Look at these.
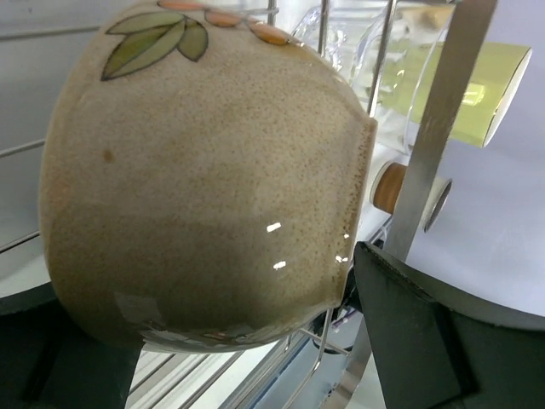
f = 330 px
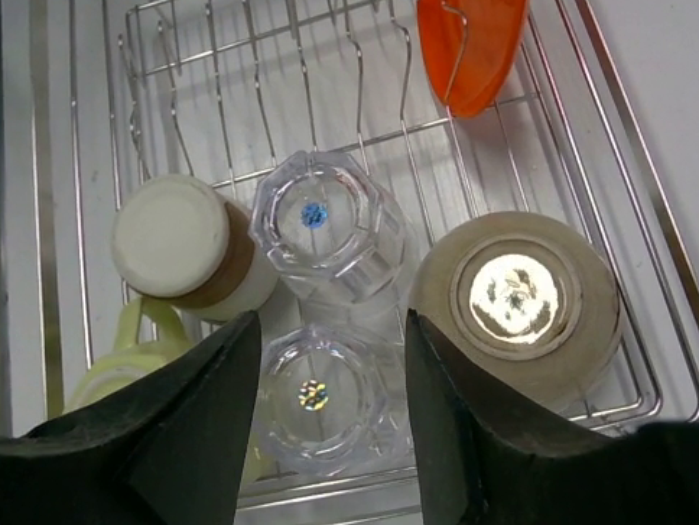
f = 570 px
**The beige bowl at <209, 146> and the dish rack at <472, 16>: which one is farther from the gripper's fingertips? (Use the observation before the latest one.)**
The dish rack

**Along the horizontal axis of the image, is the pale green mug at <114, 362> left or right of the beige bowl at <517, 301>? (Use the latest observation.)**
Left

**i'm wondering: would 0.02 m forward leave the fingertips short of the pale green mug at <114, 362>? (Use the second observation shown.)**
Yep

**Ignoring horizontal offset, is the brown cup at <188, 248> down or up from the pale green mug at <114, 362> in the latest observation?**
Up

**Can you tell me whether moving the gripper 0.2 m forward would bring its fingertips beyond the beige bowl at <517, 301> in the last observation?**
Yep

